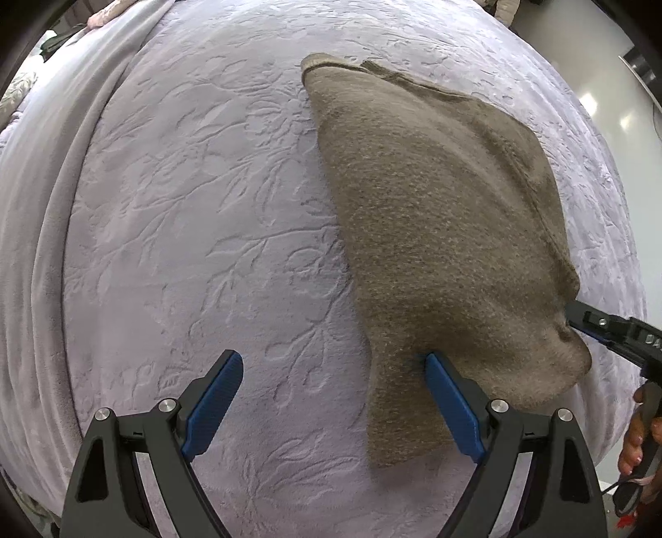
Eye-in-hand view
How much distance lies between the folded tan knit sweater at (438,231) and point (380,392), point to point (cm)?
Straight line: 8.7 centimetres.
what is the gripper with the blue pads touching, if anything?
the brown fabric, with its right jaw
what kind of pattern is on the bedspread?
it has a raised pattern of leaves and branching stems.
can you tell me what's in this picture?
a brown piece of fabric lies on a pale purple bedspread, with a black gripper with blue pads in front and another gripper held by a hand at the right.
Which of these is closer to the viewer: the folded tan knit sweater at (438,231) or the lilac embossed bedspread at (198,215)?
Pretty sure it's the folded tan knit sweater.
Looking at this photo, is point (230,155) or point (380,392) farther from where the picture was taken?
Looks like point (230,155).
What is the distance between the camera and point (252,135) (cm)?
It's roughly 17.3 centimetres from the lens.
